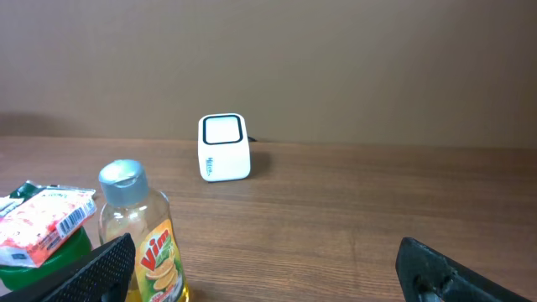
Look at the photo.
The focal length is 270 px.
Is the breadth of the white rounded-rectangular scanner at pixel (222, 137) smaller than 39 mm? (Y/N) N.
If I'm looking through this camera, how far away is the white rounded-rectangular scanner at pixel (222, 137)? ~499 mm.
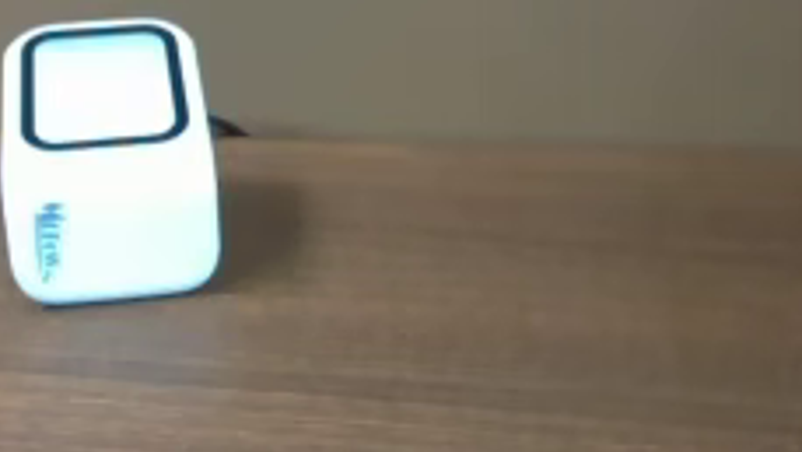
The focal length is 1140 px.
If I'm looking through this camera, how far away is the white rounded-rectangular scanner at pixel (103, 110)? ~504 mm.
